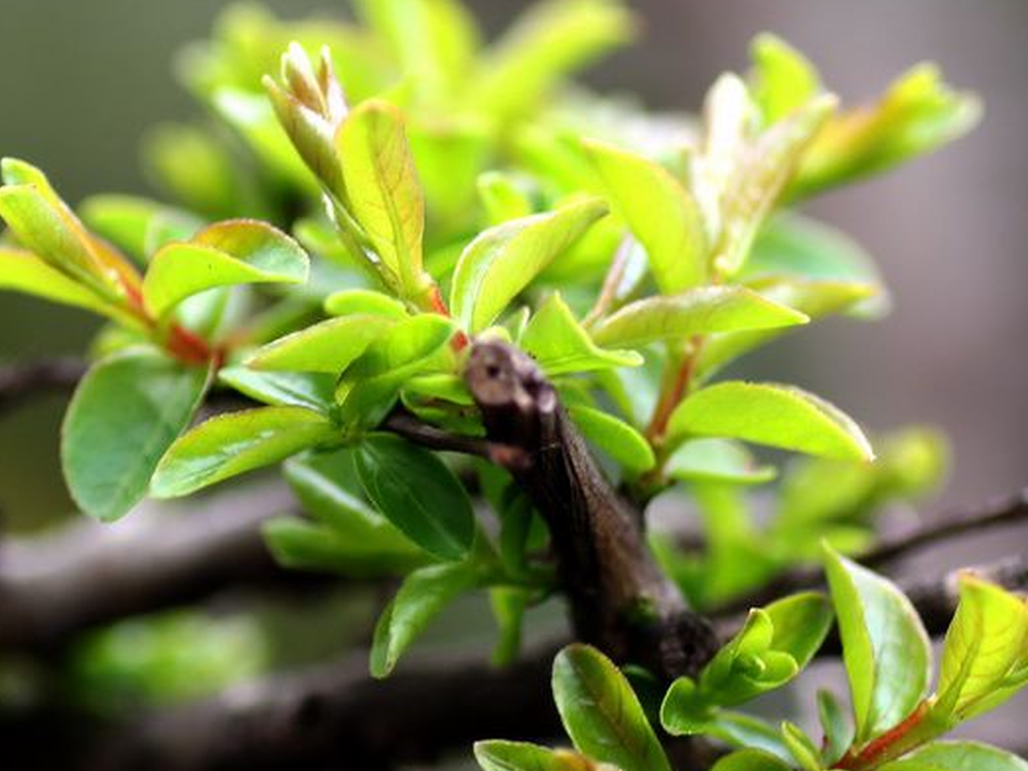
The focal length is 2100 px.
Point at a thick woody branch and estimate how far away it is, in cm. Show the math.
Position in the image: (585, 523)
Opposite edges: (478, 346), (679, 673)
Size in pixels = sqrt((679 - 478)**2 + (673 - 346)**2) = 384 px
True size ~ 3.2 cm
Depth = focal length * true size / size in pixels = 2100 * 3.2 / 384 = 17.5 cm
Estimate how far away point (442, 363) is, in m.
0.164
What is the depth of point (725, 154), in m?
0.186
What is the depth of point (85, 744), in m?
0.274
